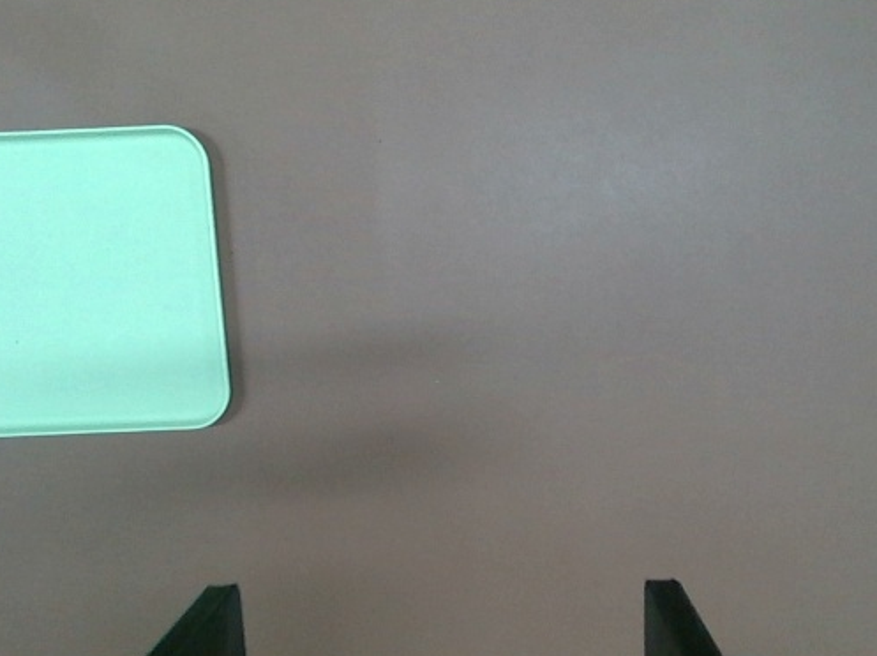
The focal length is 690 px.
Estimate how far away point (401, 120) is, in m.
0.582
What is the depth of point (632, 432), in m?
0.622
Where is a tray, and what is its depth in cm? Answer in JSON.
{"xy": [71, 297], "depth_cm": 60.1}
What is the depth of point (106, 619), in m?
0.650
